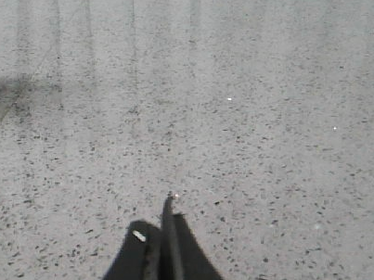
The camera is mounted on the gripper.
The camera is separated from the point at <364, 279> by 19 cm.
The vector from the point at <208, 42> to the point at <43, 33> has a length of 16 cm.
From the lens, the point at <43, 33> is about 43 cm away.
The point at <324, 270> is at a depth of 19 cm.
